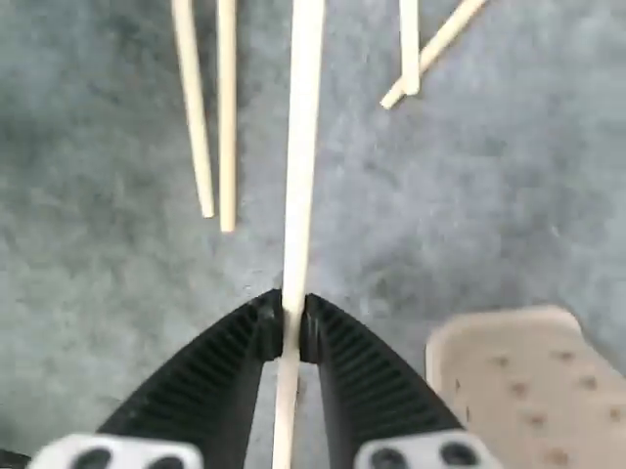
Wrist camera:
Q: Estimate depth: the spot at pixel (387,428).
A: Approximately 0.082 metres.
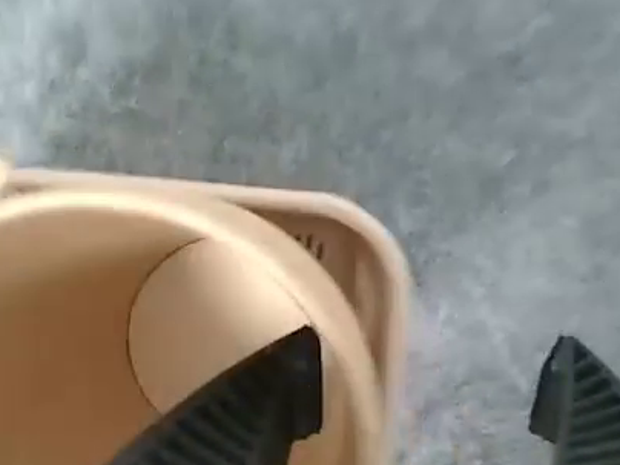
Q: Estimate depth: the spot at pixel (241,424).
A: Approximately 0.106 metres.
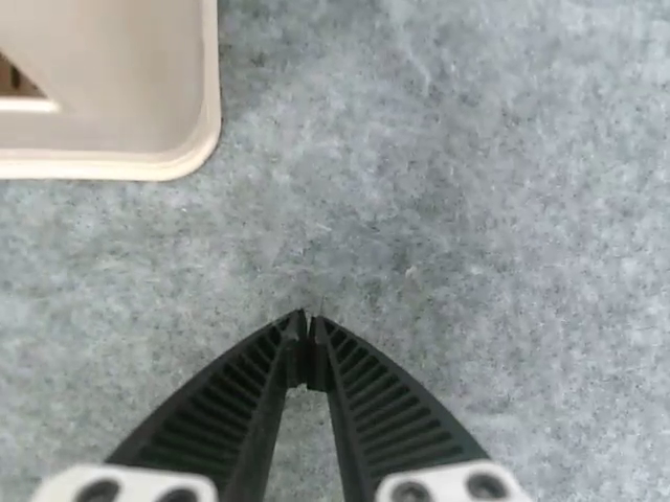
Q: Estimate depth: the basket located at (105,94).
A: Approximately 0.080 metres.
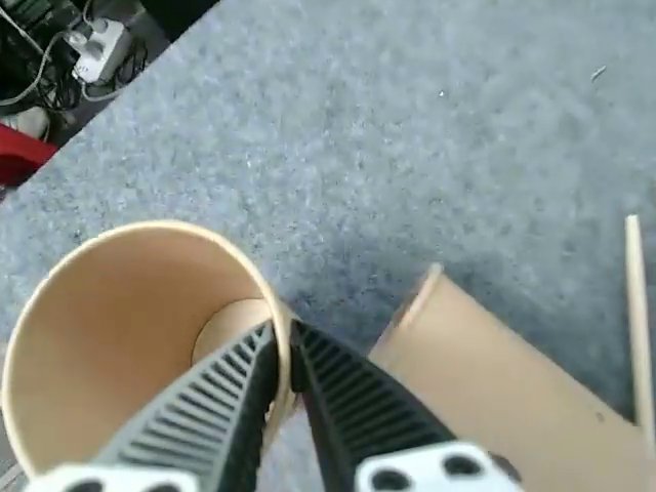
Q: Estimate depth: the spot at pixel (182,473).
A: Approximately 0.075 metres.
